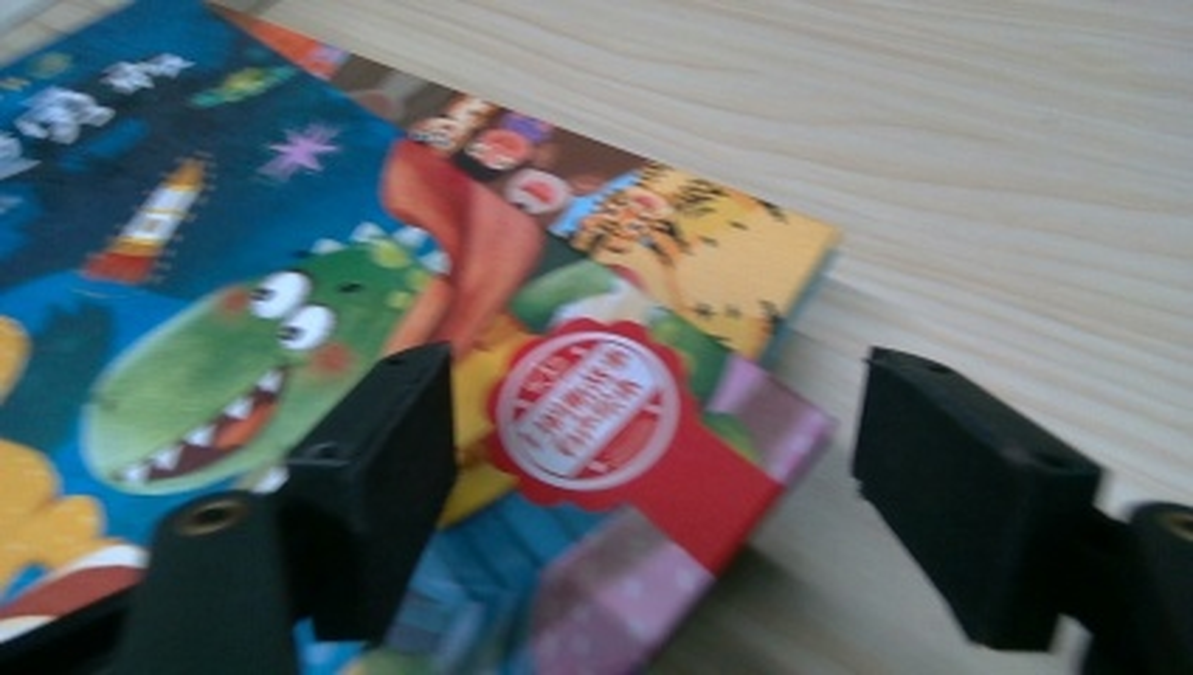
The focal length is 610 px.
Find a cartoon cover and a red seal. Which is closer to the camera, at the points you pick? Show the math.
Cartoon cover: at (251, 243), depth ≈ 15.0 cm
Red seal: at (606, 442), depth ≈ 10.9 cm
Comparison: 10.9 < 15.0
Closer to the camera: red seal
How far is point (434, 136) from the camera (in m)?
0.17
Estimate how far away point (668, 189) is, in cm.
14.5
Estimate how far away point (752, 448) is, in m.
0.10
